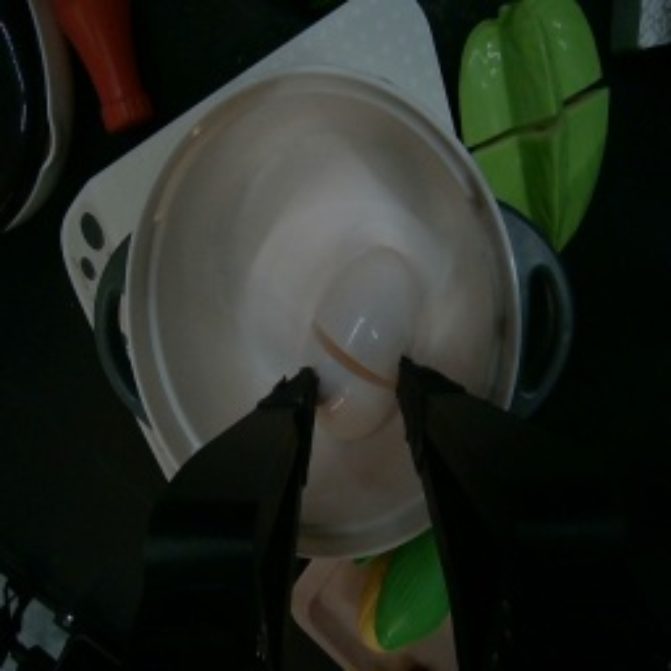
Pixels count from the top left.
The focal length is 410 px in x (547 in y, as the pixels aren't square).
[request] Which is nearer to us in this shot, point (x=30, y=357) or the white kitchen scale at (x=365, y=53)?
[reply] It looks like the white kitchen scale at (x=365, y=53) is nearer.
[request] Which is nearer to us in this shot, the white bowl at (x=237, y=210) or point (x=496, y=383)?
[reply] It looks like point (x=496, y=383) is nearer.
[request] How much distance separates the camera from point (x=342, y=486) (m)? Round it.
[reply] Roughly 0.16 m.
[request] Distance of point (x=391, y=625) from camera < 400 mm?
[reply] Yes.
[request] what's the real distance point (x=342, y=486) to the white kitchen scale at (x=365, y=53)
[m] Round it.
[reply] The distance is about 0.12 m.
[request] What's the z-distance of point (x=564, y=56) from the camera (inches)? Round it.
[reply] The camera is 6 in from point (x=564, y=56).
